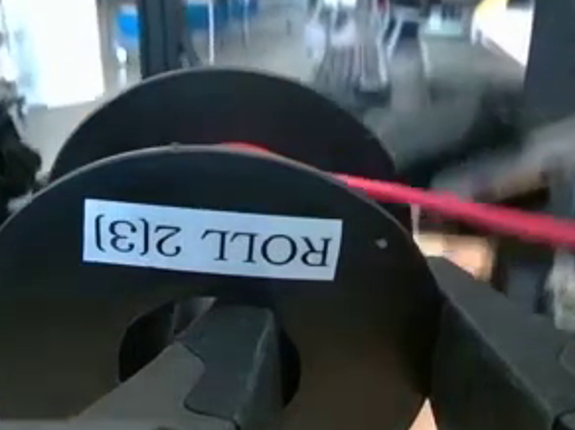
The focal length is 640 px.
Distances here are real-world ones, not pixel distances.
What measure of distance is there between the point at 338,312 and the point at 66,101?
4.339 metres

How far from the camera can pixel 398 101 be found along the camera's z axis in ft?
3.406

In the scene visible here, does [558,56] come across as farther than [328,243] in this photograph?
Yes

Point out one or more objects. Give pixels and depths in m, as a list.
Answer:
- spool (206, 283): 0.087 m

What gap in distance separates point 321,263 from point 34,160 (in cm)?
76.4

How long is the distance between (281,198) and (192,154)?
0.042ft

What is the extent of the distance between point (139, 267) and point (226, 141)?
31 millimetres

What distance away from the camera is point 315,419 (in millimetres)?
97

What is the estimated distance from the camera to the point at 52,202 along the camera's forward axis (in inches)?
3.32

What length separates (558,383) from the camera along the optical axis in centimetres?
6.5

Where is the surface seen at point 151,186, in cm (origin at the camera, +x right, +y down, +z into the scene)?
(-1.8, -0.4, 8.3)

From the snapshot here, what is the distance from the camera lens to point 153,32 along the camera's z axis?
61.2 centimetres

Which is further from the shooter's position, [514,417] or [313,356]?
[313,356]

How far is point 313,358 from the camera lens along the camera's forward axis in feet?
0.302

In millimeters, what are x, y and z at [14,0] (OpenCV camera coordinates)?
(-1661, -1307, 3840)

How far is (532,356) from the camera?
0.234 ft

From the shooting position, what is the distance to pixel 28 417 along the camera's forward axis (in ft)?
0.325

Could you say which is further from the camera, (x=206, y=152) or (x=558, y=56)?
(x=558, y=56)
